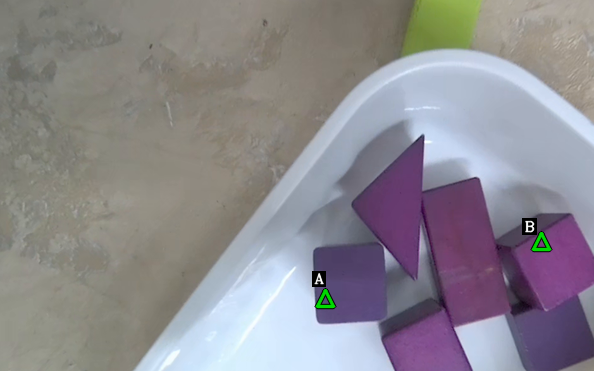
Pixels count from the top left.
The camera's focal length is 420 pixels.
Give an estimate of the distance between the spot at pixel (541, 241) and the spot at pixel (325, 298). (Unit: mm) 91
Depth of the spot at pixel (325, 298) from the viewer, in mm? 170
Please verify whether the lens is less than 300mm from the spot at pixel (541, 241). Yes.
